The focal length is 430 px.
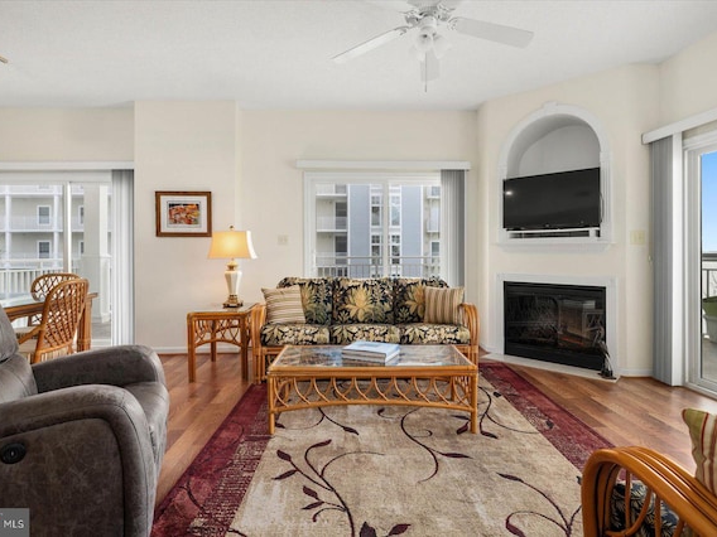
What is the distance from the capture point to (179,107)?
447cm

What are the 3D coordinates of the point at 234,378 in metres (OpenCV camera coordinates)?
(-1.07, 0.95, 3.65)

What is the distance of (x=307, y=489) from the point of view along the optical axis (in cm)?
187

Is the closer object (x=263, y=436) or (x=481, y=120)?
(x=263, y=436)

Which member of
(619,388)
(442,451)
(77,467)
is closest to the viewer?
(77,467)

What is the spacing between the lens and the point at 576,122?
14.0 feet

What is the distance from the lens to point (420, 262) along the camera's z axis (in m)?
5.09

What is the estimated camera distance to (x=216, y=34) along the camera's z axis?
3.12 metres

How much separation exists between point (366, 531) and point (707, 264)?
11.3 ft

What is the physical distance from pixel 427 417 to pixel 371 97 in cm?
320

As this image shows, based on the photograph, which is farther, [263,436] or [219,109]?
[219,109]

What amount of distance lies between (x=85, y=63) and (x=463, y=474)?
13.7 ft

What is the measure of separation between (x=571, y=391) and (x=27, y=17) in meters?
4.76

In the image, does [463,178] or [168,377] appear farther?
[463,178]

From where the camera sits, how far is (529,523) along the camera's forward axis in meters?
1.66

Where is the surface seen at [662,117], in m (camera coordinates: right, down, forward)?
(2.59, -1.29, 3.74)

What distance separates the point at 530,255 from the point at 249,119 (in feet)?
11.0

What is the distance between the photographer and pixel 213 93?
14.0ft

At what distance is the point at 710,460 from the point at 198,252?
4.45m

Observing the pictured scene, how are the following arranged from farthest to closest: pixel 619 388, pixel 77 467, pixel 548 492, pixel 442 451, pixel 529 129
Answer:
pixel 529 129 > pixel 619 388 > pixel 442 451 > pixel 548 492 > pixel 77 467

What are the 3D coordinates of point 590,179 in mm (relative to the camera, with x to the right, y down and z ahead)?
(2091, -806, 3939)

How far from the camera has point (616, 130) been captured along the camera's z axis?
3811mm

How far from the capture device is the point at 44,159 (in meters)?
4.64
